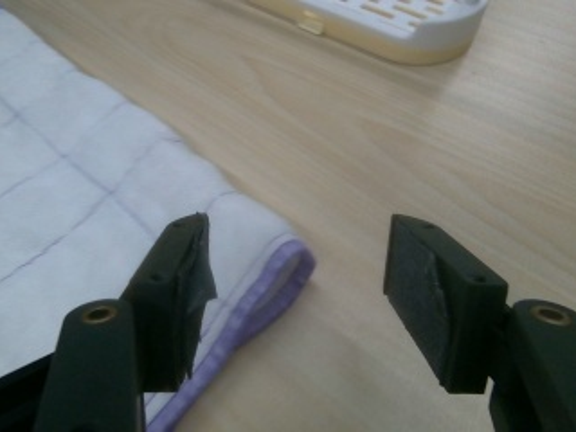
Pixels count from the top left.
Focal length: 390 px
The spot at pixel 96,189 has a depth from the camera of 18 centimetres.
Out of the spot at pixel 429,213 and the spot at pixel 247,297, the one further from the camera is the spot at pixel 429,213.
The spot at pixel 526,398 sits 6 centimetres from the camera.
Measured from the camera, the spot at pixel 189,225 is 9 centimetres away.
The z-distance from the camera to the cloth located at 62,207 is 17 centimetres.
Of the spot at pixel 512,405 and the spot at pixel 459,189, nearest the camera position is the spot at pixel 512,405.
